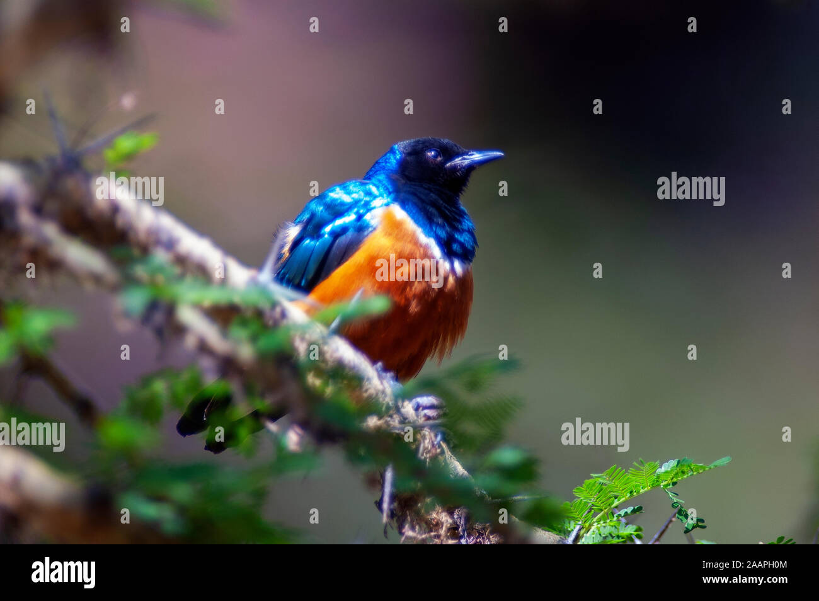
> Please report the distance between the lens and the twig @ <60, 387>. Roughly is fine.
0.50 meters
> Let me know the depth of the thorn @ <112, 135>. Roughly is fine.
0.51 meters
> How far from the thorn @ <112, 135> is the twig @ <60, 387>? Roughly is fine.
0.11 meters
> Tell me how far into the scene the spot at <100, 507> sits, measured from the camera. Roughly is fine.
0.47 meters
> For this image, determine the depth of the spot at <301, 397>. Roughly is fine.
0.50 meters
